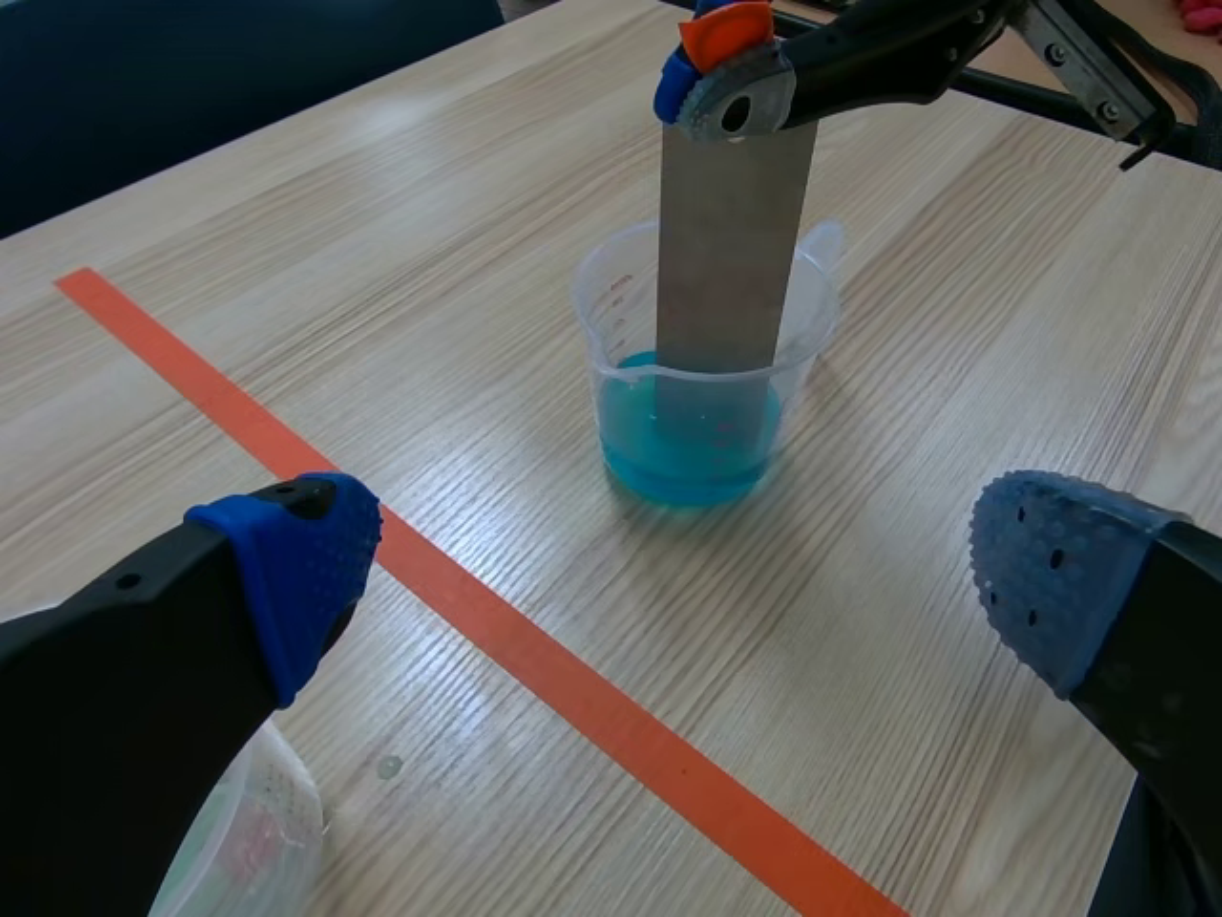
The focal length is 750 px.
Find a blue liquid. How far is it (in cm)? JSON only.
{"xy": [690, 444], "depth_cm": 27.9}
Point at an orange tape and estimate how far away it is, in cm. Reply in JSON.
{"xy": [722, 810], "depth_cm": 23.6}
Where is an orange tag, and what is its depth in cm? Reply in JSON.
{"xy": [718, 37], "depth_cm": 17.1}
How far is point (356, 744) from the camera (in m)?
0.248
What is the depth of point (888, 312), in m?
0.393
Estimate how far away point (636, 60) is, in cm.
58.9
